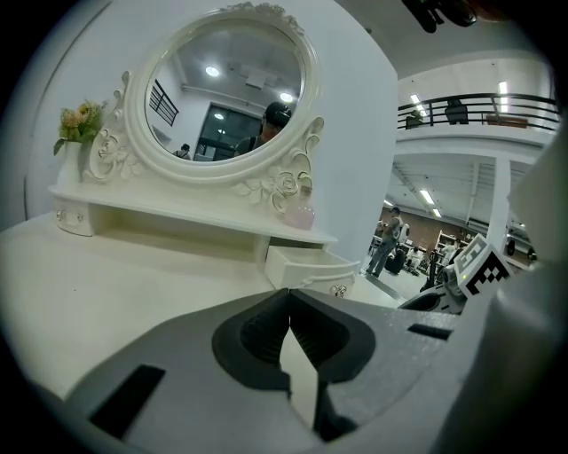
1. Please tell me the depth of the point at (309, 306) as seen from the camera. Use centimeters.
7.6 centimeters
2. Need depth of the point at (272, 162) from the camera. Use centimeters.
32.0 centimeters
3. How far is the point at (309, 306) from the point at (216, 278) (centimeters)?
18.1 centimeters
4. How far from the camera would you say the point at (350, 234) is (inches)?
22.0 inches
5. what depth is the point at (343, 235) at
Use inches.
21.5 inches
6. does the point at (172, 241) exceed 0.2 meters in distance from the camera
yes
